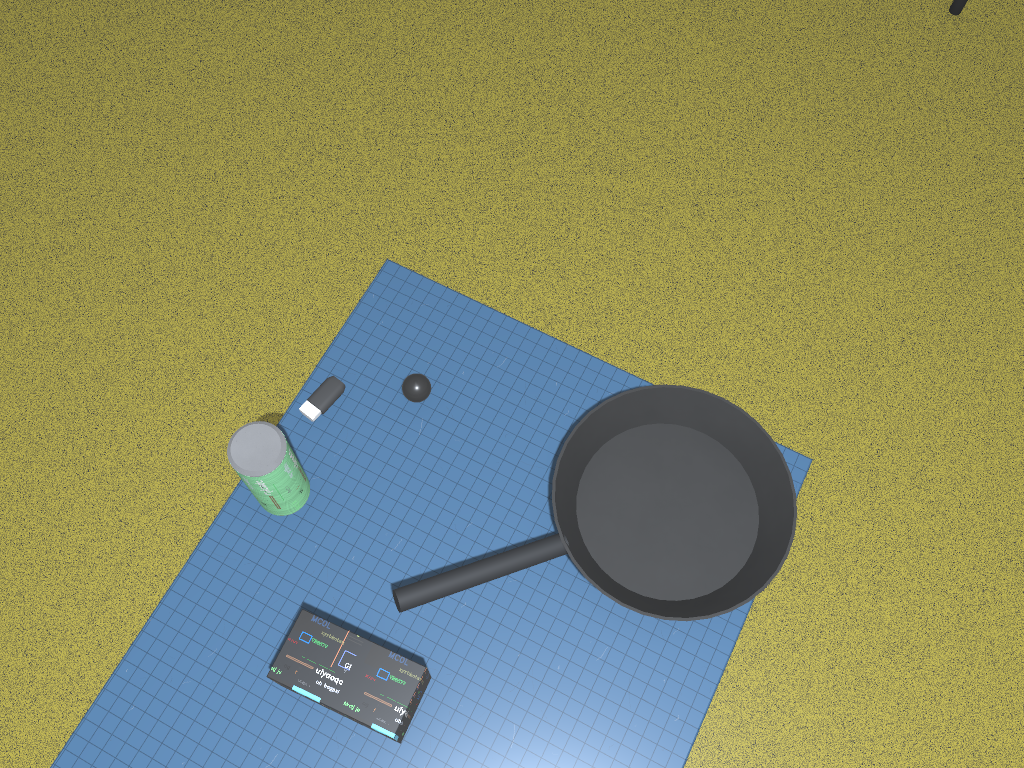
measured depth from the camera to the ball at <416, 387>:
102.4 cm
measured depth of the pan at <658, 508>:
100.3 cm
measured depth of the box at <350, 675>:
86.6 cm
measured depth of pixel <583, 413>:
104.7 cm
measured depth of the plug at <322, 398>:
103.4 cm
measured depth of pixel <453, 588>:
90.8 cm
